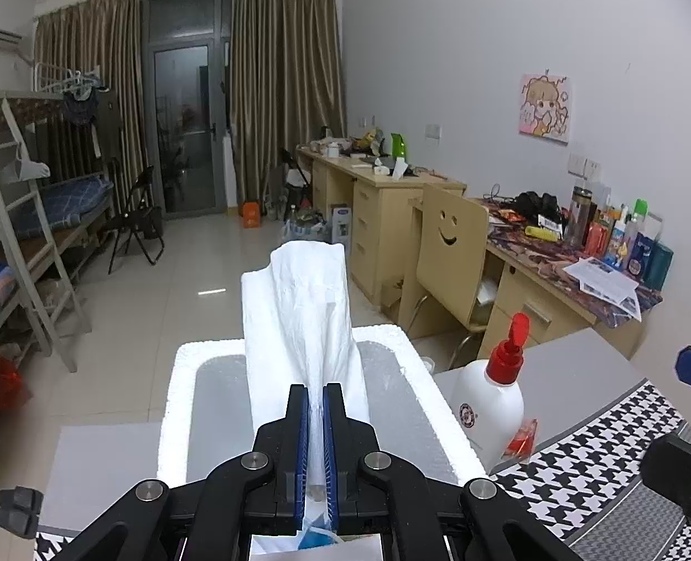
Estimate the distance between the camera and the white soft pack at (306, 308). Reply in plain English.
The white soft pack at (306, 308) is at a depth of 14 centimeters.
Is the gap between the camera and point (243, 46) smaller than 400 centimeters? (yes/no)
Yes.
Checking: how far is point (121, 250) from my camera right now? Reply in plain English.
In this image, the depth of point (121, 250) is roughly 260 centimeters.
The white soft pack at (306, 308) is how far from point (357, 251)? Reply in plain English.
distance from point (357, 251) to the white soft pack at (306, 308) is roughly 196 centimeters
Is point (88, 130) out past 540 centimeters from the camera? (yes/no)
No.
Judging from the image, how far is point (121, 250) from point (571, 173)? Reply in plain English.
The straight-line distance between point (121, 250) and point (571, 173) is 328 centimeters.
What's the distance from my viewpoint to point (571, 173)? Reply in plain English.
In camera coordinates, point (571, 173) has a depth of 115 centimeters.
